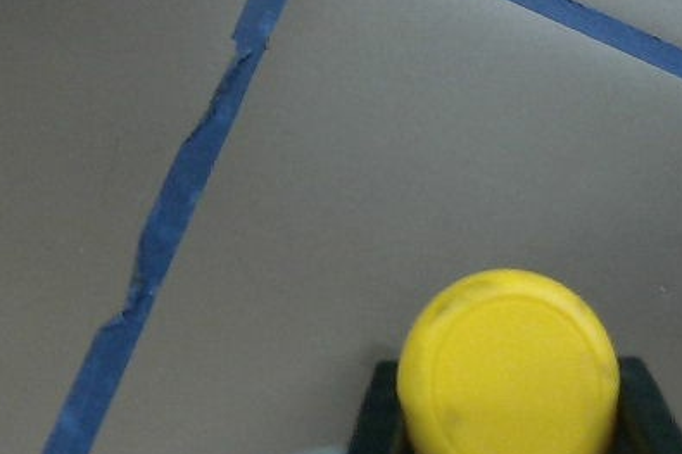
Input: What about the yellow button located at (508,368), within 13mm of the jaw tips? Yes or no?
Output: no
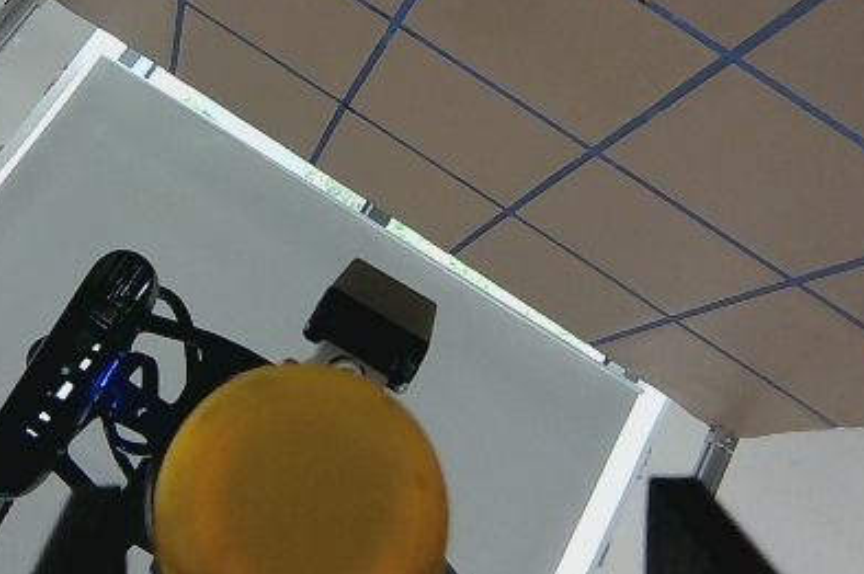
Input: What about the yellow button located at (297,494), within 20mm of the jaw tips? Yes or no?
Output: no
